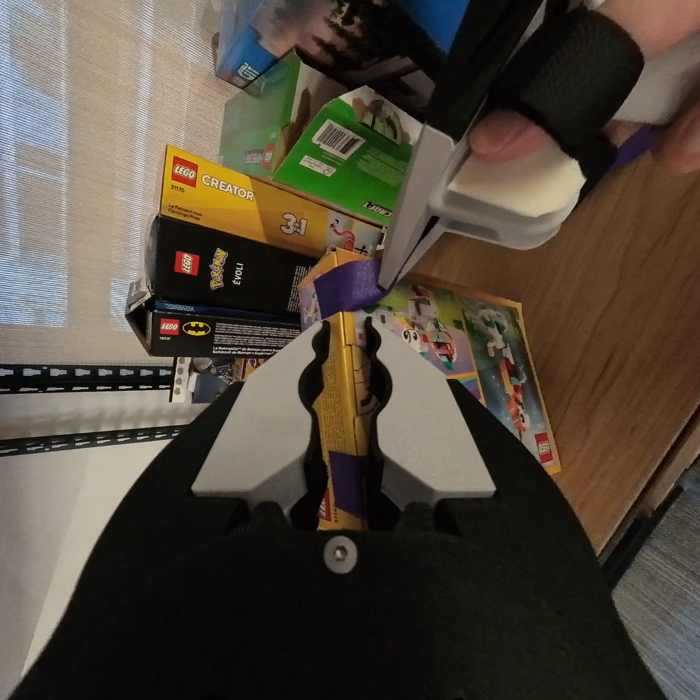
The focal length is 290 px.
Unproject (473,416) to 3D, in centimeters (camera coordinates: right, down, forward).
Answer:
(3.4, 1.8, 8.2)

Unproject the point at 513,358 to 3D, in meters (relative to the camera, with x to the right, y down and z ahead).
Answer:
(0.128, 0.007, 0.228)

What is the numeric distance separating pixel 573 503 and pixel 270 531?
0.854 feet

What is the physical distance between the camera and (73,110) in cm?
41.6

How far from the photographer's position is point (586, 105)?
0.08m

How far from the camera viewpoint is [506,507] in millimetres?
61

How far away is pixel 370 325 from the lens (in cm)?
12.6

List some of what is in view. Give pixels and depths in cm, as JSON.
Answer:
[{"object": "tabletop", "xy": [591, 303], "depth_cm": 22.0}]

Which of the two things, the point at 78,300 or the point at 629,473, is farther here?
the point at 78,300

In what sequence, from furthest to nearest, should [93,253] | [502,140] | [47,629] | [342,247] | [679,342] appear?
[47,629] → [93,253] → [342,247] → [679,342] → [502,140]

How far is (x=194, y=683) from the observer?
0.04m

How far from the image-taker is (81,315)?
1.587 ft

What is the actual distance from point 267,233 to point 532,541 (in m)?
0.35

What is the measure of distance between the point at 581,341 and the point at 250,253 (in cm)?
31.4

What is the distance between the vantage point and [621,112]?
0.332 feet

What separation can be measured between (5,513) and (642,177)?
0.97 m

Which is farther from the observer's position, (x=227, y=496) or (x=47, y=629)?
(x=47, y=629)

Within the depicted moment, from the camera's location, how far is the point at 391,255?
133mm
